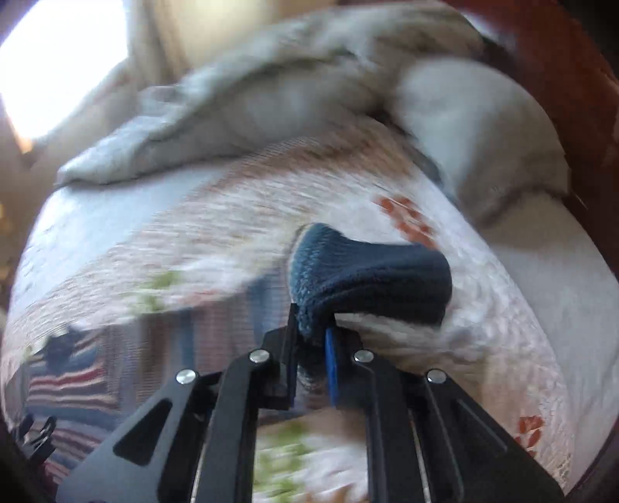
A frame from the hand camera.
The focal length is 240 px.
Judge whether the spot at pixel (363, 359) lies more than 4 centimeters away from the camera. True or false? True
what's the real distance the spot at pixel (151, 181) to the spot at pixel (204, 348)
I need it in cm. Digits only. 54.4
What depth does the camera see the spot at pixel (158, 288) at? I need it in cm. Digits only. 28.8
Depth estimate for the spot at pixel (149, 242), please. I need it in cm. Digits only. 35.4
what is distance of the spot at pixel (267, 220) to the camera
I need it in cm. Digits only. 32.3
Estimate depth: the spot at pixel (227, 67). I need it in cm. Digits only. 35.6
Okay, the spot at pixel (151, 181) versus the spot at pixel (204, 348): which one's closer to the camera? spot at pixel (204, 348)
What's the distance between the spot at pixel (149, 242) and the spot at pixel (267, 220)? I need it in cm. Digits only. 23.1
